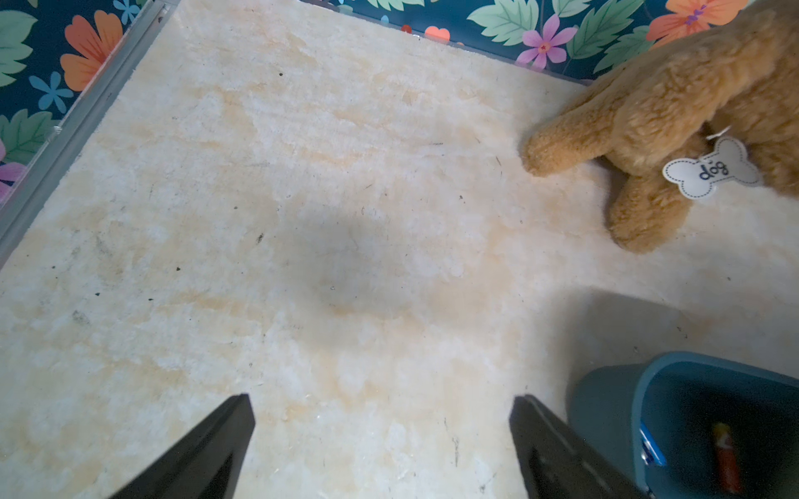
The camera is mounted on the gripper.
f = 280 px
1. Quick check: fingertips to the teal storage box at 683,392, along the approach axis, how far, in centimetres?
9.0 centimeters
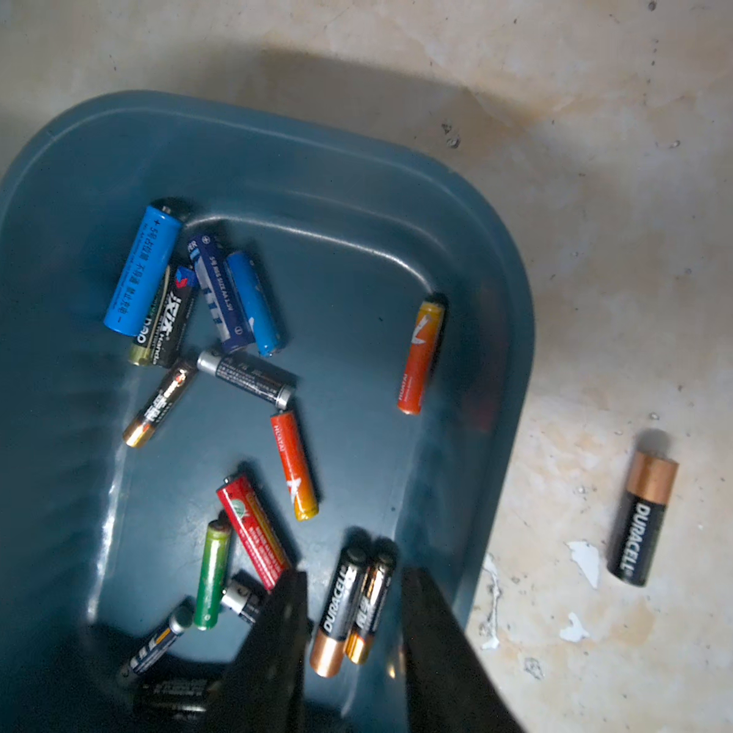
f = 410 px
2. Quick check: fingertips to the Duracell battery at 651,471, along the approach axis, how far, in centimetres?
6.3 centimeters
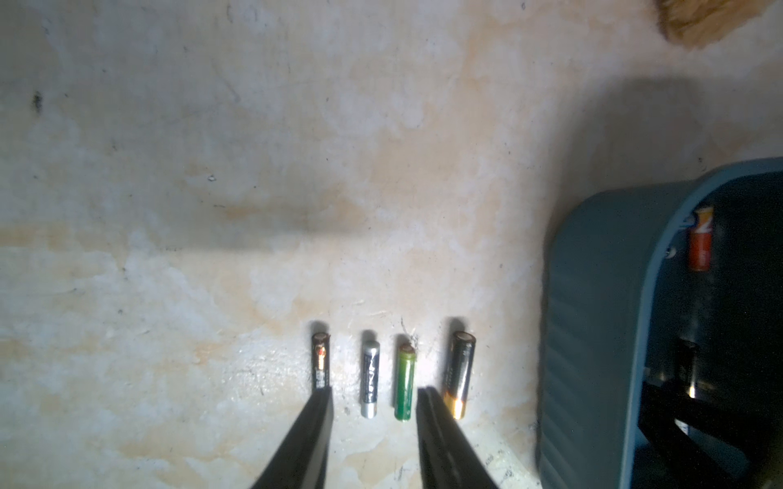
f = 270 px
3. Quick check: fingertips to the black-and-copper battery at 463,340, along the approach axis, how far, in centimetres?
5.9 centimeters
